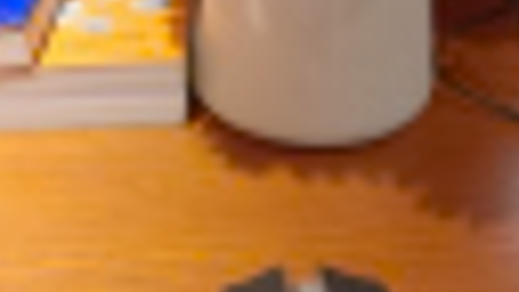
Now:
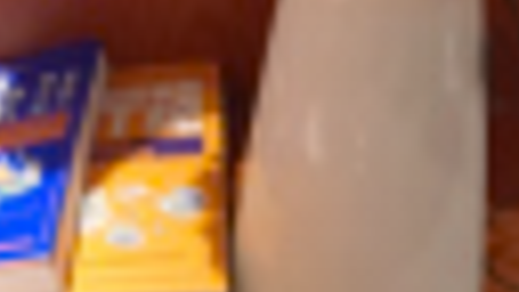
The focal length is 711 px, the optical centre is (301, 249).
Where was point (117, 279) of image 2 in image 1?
[83, 56]
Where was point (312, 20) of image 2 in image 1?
out of view
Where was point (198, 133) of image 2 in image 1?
out of view
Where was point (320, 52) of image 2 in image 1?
out of view
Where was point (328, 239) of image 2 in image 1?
out of view
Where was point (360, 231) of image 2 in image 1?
out of view
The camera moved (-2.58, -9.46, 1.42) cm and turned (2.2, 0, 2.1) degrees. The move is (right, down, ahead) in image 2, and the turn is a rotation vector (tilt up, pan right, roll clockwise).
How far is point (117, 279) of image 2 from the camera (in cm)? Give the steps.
Same point in image 1: (83, 56)
Lens distortion: too large to triangulate
Depth ≈ 32.6 cm
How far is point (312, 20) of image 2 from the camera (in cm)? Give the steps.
Same point in image 1: out of view, so can't triangulate
Depth ≈ 25.0 cm
